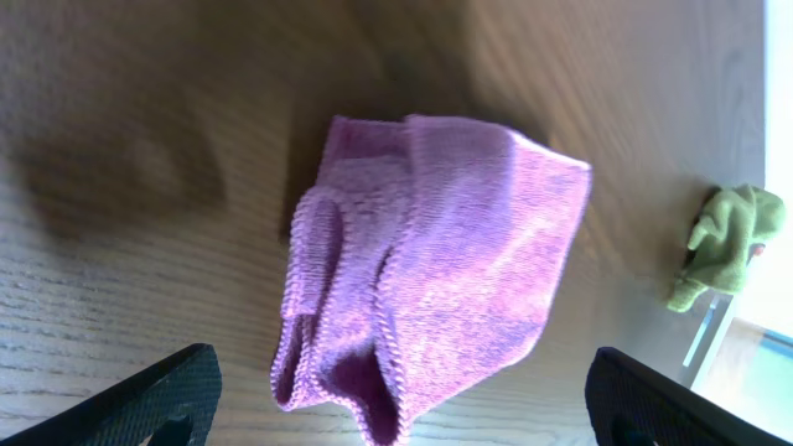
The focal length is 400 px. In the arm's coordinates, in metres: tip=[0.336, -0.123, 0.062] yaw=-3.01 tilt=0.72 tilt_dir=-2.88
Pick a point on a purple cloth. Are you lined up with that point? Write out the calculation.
Purple cloth: pixel (439, 212)
Going straight down, the gripper lands at: (307, 295)
Gap right in the picture ≈ 0.041 m
Gap up in the picture ≈ 0.022 m
Picture right, in the arm's axes = (cos(yaw), sin(yaw)) = (cos(-3.01), sin(-3.01)) = (-0.991, -0.131)
Picture up, in the arm's axes = (-sin(yaw), cos(yaw)) = (0.131, -0.991)
Move = gap right × picture right + gap up × picture up = 0.041 × (-0.991, -0.131) + 0.022 × (0.131, -0.991) = (-0.038, -0.027) m
New position = tip + move = (0.336, -0.123) + (-0.038, -0.027) = (0.298, -0.150) m
Length of the move = √((-0.038)² + (-0.027)²) = 0.047 m
Lined up (within 0.02 m)? 0.047 ≥ 0.02, so no
